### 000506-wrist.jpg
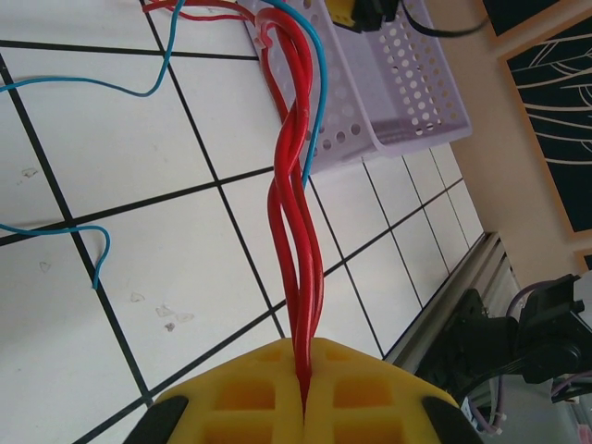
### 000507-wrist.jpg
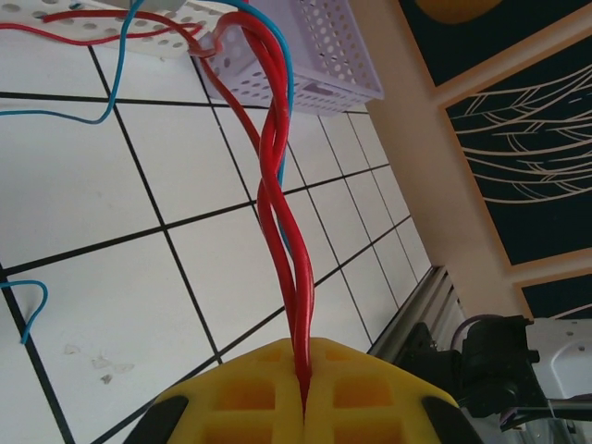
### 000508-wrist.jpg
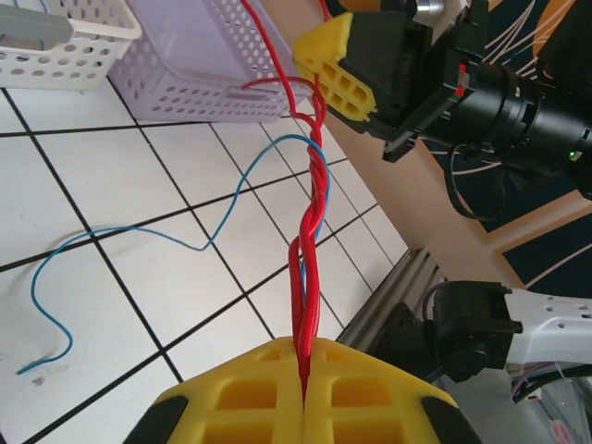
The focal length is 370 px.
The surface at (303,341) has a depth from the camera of 83mm.
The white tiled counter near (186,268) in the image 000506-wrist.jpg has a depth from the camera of 228mm.
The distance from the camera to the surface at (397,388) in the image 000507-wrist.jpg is 67mm.
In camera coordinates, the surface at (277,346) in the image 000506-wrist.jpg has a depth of 85mm.
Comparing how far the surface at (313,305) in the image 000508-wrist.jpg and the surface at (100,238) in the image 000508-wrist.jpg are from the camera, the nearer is the surface at (313,305) in the image 000508-wrist.jpg.
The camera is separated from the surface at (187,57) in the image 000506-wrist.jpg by 272mm.
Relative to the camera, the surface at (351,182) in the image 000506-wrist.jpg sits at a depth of 381mm.
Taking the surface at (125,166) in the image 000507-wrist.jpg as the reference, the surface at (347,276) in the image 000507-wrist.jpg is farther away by 176mm.
